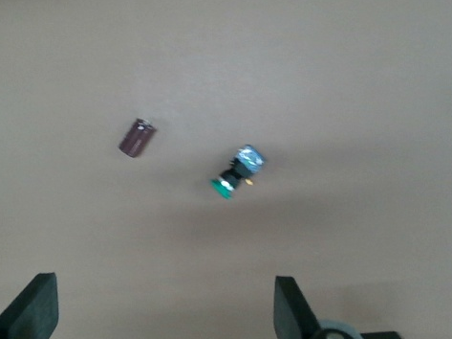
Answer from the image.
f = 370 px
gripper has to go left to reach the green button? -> No.
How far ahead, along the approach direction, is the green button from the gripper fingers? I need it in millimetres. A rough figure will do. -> 355 mm.
